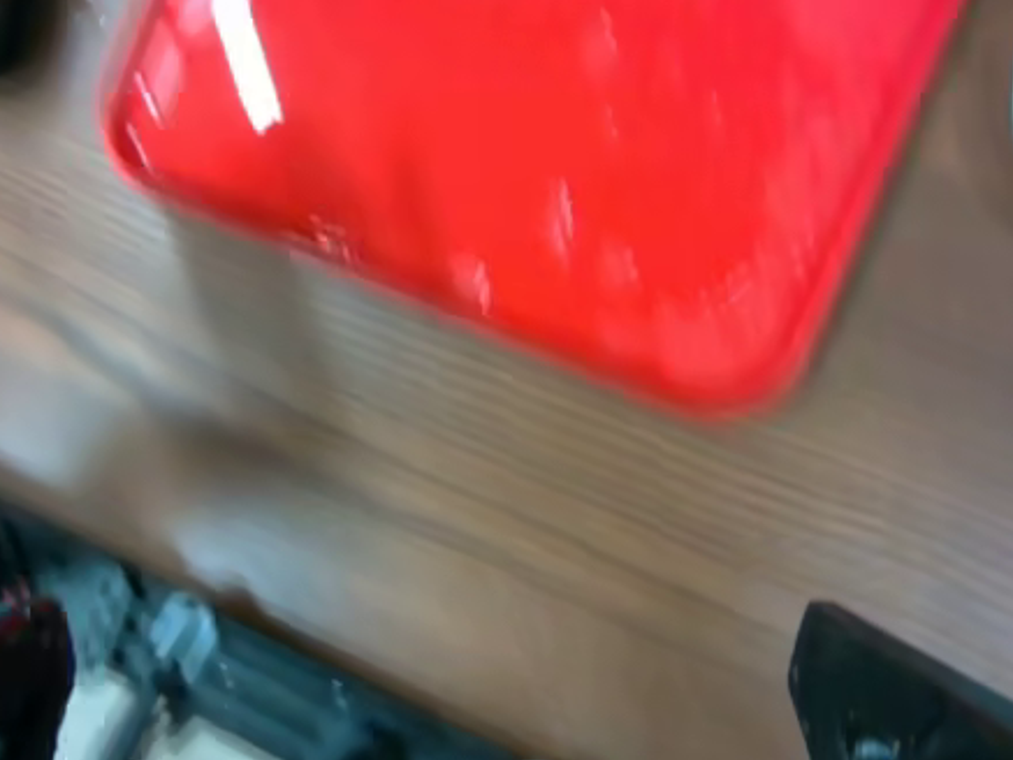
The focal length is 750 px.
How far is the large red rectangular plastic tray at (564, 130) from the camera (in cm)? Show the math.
Real span ≈ 41.0 cm
Edge pixels: (130, 178), (884, 178)
Span in the image = 884 - 130 = 754 px
Depth = focal length × real span / span in the image = 750 × 41.0 / 754 = 40.8 cm
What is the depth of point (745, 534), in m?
0.373
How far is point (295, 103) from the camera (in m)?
0.429
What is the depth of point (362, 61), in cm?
42.2
